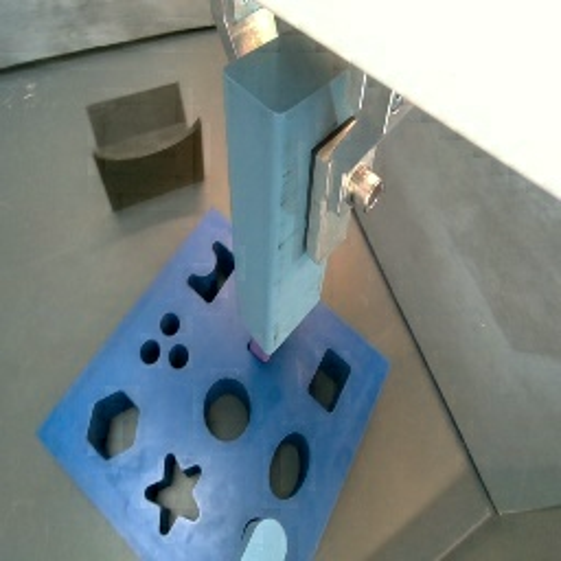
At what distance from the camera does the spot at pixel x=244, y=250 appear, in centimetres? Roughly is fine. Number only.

16

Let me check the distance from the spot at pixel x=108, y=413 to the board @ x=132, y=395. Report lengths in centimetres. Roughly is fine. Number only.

4

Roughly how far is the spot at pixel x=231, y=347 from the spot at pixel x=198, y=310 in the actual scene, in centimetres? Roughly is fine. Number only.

4

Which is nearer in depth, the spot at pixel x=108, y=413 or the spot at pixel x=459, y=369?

spot at pixel x=108, y=413

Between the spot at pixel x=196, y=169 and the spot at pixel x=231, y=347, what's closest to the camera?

spot at pixel x=231, y=347

